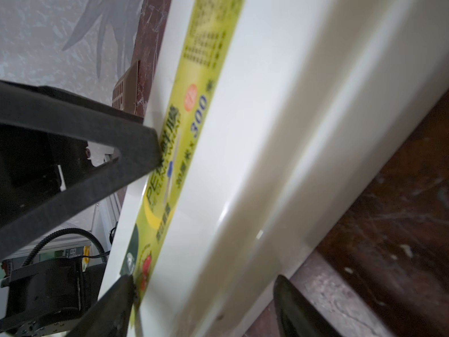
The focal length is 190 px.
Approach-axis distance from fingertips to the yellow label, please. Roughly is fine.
10 millimeters
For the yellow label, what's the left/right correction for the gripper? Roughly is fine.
right: 3 millimeters
